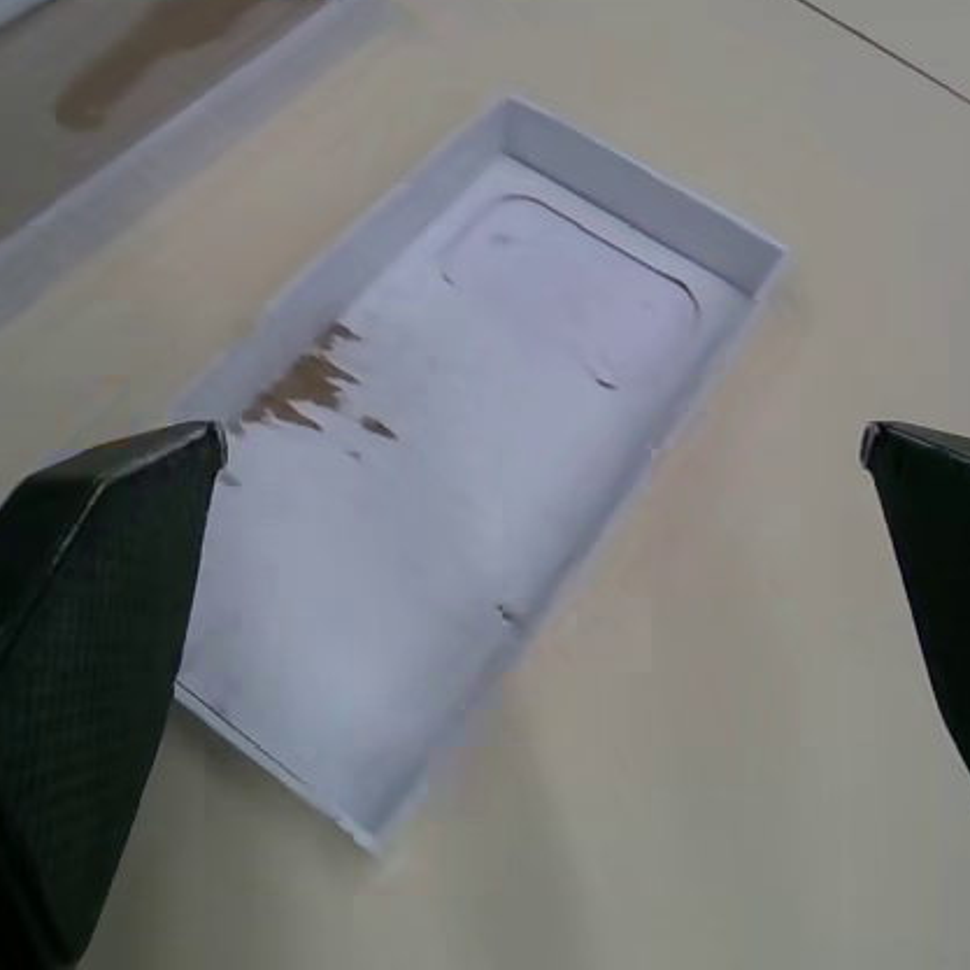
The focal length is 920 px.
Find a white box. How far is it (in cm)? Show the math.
Location: (447, 405)
Opposite edges: (260, 322), (586, 555)
Apparent size = sqrt((586 - 260)**2 + (555 - 322)**2) = 401 px
Physical size ~ 9.8 cm
Depth = focal length * physical size / apparent size = 920 * 9.8 / 401 = 22.5 cm
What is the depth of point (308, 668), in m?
0.199
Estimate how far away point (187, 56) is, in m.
0.282
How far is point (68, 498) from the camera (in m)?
0.071
